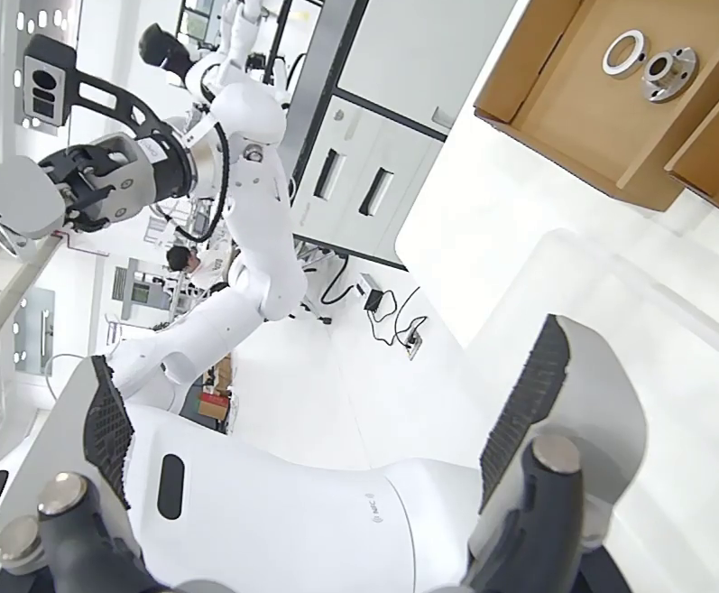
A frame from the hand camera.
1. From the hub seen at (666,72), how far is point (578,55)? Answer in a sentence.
The distance of the hub seen at (666,72) from point (578,55) is about 17.2 centimeters.
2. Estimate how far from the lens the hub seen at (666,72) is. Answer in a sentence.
The hub seen at (666,72) sits 44.0 centimeters from the camera.
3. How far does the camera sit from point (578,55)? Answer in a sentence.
Looking through the camera, point (578,55) is about 58.4 centimeters away.
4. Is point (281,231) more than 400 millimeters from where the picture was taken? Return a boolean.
true
